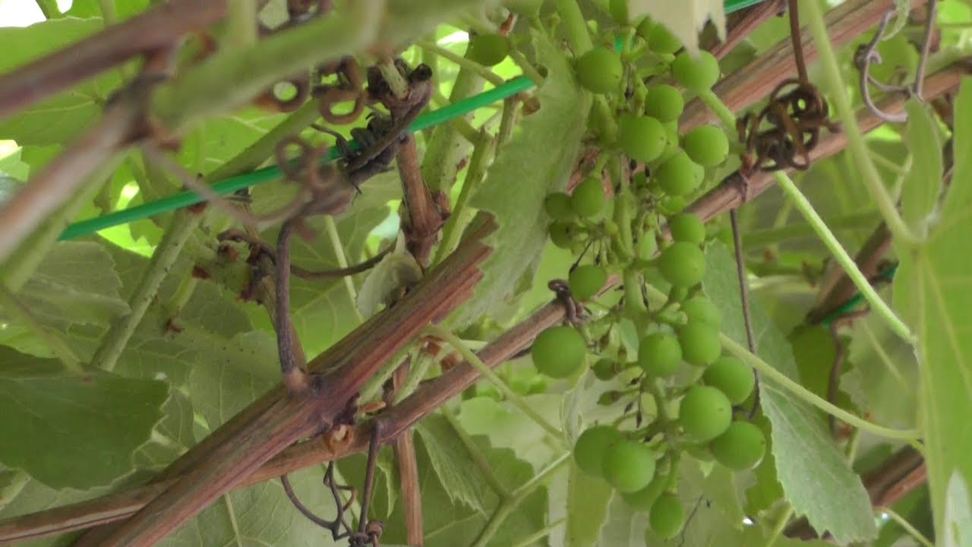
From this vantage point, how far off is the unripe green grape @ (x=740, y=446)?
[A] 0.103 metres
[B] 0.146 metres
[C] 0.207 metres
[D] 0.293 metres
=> D
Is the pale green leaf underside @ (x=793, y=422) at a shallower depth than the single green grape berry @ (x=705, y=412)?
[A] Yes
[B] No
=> B
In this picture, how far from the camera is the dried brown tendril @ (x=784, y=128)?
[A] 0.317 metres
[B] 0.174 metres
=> A
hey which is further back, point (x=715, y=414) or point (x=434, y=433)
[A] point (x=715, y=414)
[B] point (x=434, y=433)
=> B
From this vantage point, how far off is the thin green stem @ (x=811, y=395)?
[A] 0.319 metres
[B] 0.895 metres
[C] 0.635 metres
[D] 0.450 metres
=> A
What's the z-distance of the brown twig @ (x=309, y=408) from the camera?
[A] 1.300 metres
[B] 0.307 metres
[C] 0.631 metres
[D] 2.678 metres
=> B
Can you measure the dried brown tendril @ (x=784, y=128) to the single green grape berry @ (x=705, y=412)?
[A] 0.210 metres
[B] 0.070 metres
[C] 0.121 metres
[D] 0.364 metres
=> B
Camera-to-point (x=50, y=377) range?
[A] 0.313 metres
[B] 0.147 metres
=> A
